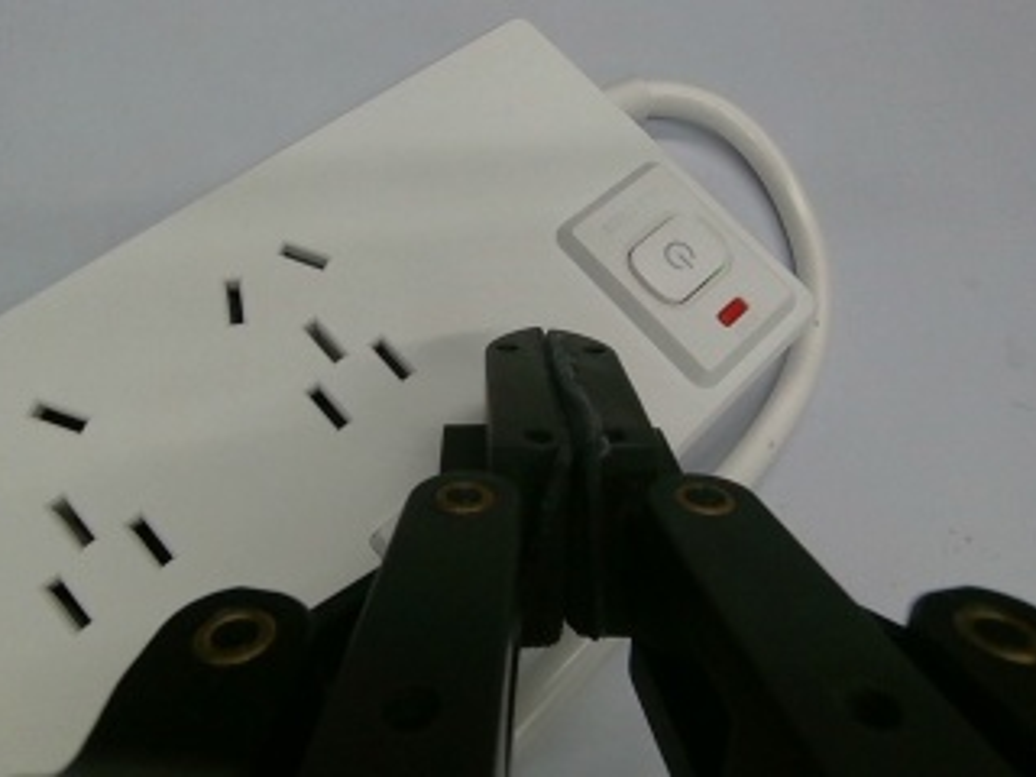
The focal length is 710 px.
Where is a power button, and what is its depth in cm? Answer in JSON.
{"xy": [678, 257], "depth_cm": 12.6}
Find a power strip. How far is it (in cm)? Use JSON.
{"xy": [160, 445], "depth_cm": 10.3}
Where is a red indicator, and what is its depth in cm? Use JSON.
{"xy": [736, 309], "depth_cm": 12.5}
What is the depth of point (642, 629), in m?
0.08
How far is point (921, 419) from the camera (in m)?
0.15
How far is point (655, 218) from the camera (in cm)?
12.9
